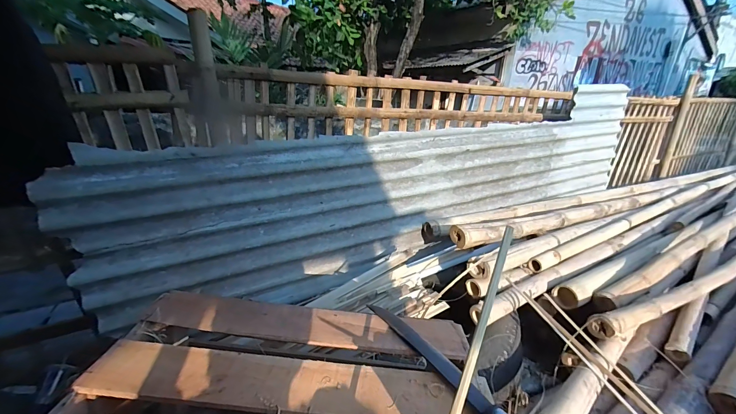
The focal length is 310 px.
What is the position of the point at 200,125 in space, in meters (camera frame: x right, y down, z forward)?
(-0.546, -0.266, 1.010)

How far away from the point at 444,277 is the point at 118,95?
114.3 centimetres

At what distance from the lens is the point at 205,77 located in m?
0.956

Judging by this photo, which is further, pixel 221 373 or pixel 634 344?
pixel 634 344

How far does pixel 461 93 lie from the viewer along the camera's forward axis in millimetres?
1408

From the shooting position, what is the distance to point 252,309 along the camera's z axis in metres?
0.571

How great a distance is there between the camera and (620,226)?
1.252 metres

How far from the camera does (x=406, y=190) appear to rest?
3.904 feet

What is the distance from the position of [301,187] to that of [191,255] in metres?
0.377

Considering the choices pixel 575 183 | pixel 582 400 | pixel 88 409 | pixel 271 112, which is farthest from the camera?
pixel 575 183

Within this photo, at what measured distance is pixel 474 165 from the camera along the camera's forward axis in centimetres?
130.7

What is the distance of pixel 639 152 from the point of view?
221.3cm

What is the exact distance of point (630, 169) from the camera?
2.258 metres

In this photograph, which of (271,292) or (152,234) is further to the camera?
(271,292)

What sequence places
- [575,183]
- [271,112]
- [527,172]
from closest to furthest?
[271,112], [527,172], [575,183]

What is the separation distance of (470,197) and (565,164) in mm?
639

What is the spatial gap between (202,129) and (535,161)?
1414 mm

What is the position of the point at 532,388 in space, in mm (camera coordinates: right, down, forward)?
(441, 486, 831)

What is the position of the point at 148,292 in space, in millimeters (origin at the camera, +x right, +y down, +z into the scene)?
(-598, 232, 844)

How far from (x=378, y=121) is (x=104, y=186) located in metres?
0.922

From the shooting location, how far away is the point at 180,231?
87.0 cm

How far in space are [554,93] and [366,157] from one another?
1236 millimetres

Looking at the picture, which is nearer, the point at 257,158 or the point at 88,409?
the point at 88,409
